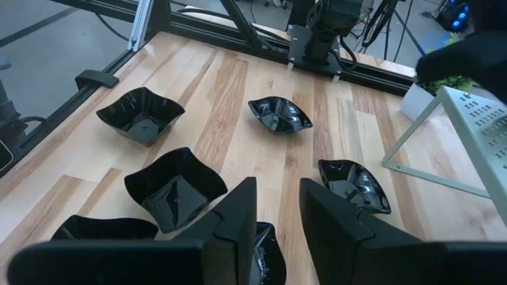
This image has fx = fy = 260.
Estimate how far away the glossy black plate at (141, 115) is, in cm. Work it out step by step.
Physical span ≈ 7.5 cm
Edges: (123, 95), (161, 132)
Apparent span = √((161 - 123)² + (132 - 95)²) = 53 px
Depth = focal length × physical span / apparent span = 260 × 7.5 / 53 = 36.8 cm
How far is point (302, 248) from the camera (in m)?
0.301
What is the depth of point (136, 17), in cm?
50.9
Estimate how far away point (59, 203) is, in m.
0.281
